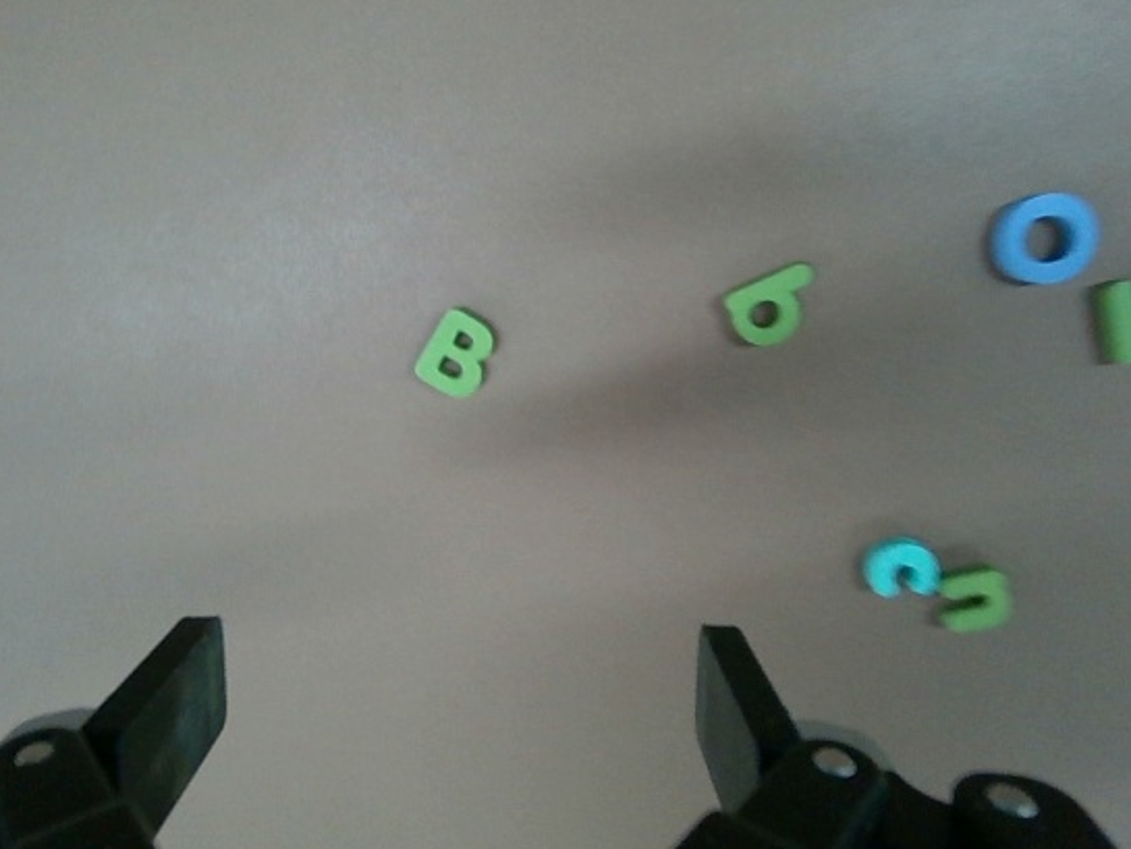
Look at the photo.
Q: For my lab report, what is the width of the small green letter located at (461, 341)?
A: The physical width of the small green letter located at (461, 341) comes out to 2.4 centimetres.
